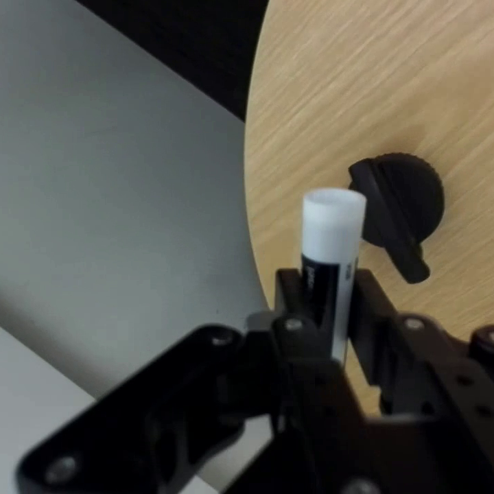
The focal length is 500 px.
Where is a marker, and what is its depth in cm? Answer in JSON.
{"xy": [332, 204], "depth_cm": 14.6}
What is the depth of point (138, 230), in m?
0.601
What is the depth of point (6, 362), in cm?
37.6
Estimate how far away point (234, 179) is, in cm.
83.9
